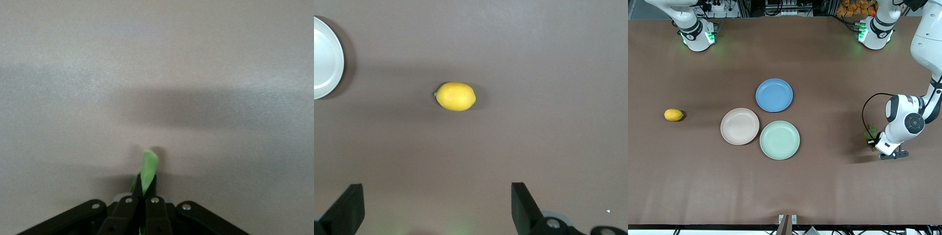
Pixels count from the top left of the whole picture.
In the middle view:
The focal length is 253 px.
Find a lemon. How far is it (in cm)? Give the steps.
Location: (456, 97)
Opposite edges: (435, 96), (476, 96)
Apparent size = 476 - 435 = 41 px
True size: about 9.1 cm
Distance from the camera = focal length * true size / apparent size = 253 * 9.1 / 41 = 56.2 cm
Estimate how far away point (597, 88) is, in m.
0.574
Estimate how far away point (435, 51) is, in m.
0.572
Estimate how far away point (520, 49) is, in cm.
56.2
